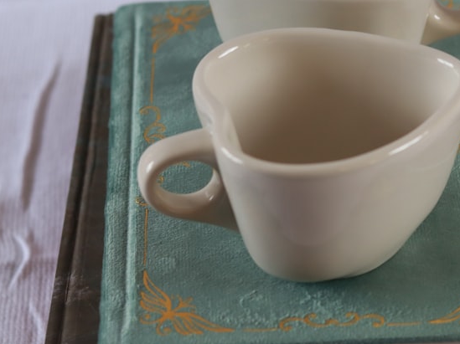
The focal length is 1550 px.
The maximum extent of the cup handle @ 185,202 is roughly 4.0 centimetres.
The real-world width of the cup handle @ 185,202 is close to 2.7 centimetres.
